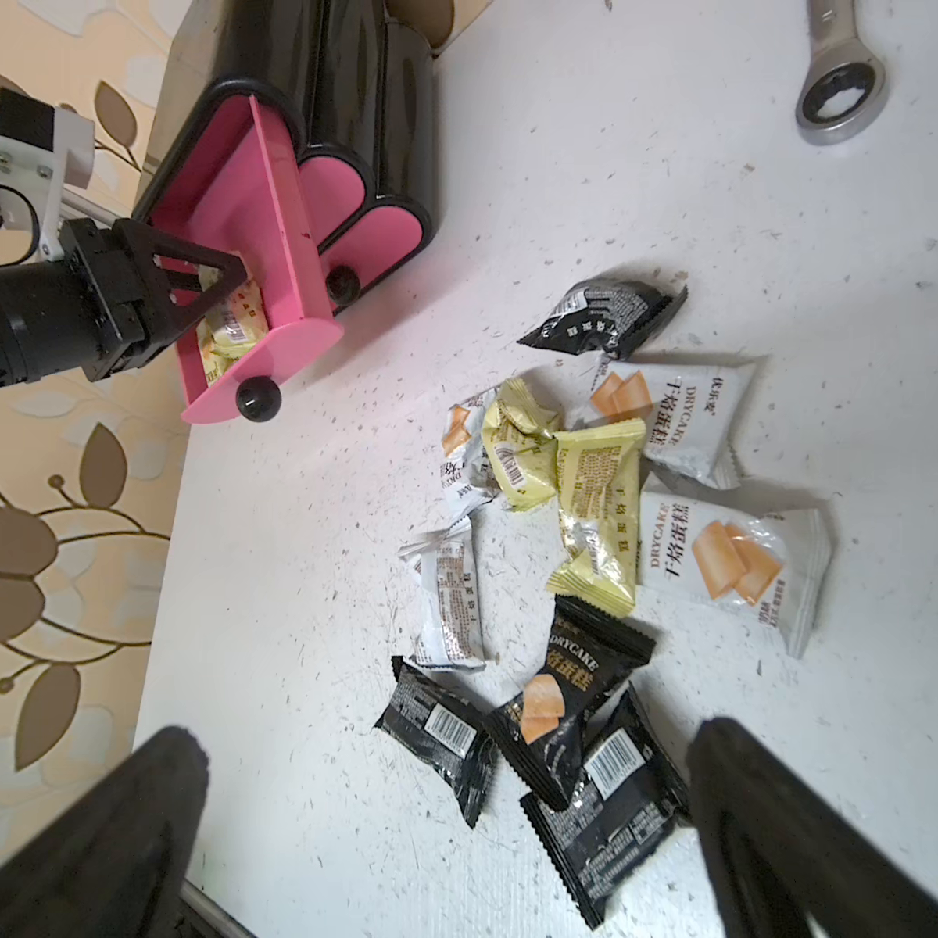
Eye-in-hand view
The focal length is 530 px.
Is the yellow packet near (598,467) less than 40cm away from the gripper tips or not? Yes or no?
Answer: yes
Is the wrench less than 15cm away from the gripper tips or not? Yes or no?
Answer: no
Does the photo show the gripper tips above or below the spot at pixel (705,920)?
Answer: above
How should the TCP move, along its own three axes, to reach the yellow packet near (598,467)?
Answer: right: 7.7cm, down: 2.9cm and forward: 16.5cm
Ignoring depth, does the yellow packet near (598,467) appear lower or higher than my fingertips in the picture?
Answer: higher
